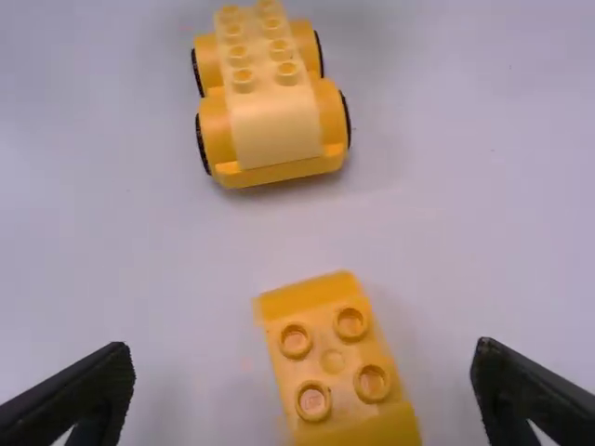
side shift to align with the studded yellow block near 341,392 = right 10 millimetres
